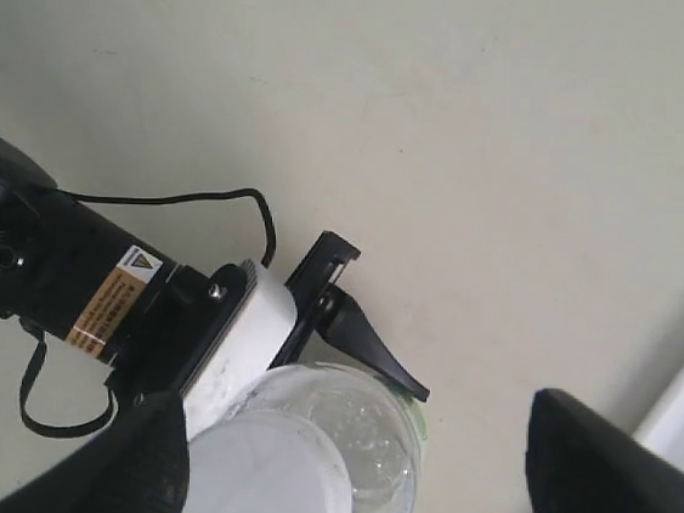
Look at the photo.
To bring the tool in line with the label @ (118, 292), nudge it left.
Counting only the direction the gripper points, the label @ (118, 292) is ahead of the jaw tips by 143 mm.
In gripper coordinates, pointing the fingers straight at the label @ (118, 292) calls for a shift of 102 mm left and 28 mm down.
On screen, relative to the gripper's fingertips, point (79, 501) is lower.
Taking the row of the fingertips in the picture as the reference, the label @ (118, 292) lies above it.
